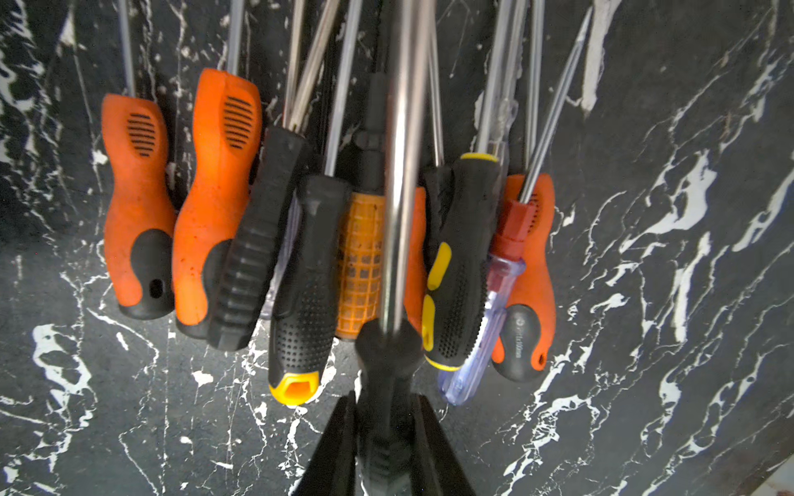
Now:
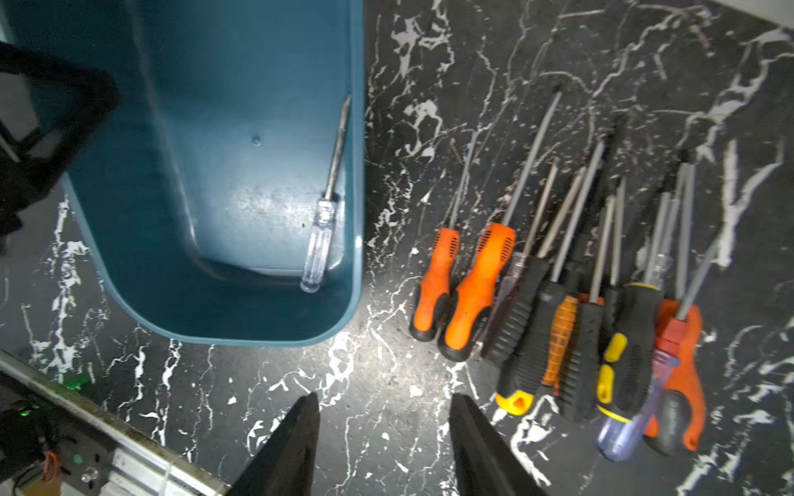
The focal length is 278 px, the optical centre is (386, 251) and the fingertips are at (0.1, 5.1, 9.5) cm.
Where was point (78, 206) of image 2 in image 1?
out of view
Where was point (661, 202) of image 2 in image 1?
[502, 2]
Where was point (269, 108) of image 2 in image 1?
out of view
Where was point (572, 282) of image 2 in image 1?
[372, 168]
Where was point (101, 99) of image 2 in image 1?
out of view
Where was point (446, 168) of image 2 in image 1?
out of view
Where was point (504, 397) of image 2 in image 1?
[273, 386]
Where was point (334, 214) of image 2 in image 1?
out of view
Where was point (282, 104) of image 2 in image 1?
out of view
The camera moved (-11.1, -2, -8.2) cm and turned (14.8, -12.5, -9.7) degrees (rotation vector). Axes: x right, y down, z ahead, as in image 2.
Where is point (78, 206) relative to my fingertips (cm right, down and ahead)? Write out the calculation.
Same point in image 1: out of view, so can't triangulate
Depth by eye ≈ 16.1 cm
Right of the camera ≈ -17.9 cm
Down from the camera ≈ -2.4 cm
From the fingertips = (right, down, depth) - fingertips = (-17.9, -2.4, 16.1) - (0.1, 5.1, 9.5) = (-18.0, -7.5, 6.6) cm
Between the fingers? no
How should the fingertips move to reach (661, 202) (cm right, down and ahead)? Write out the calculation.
Same point in image 1: (502, 2)
Lens distortion: small
With the camera's turn undone = (502, 2) rotated by (-14.8, 12.5, 9.7) degrees = (588, 113)
Disparity in y = 113 - 202 = -89 px
Pixels from centre = 113 - 251 = -138 px
Depth = (focal length * move down - pixels from centre * move ahead) / disparity = (278 * (-2) - (-138) * (-8.2)) / (-89) = (-556 - 1131.6) / (-89) = -1687.6 / (-89) = 19.0 cm
Right of the camera ≈ 18.9 cm
Down from the camera ≈ -3.1 cm
From the fingertips = (right, down, depth) - fingertips = (18.9, -3.1, 19.0) - (0.1, 5.1, 9.5) = (18.8, -8.2, 9.5) cm
Between the fingers? no
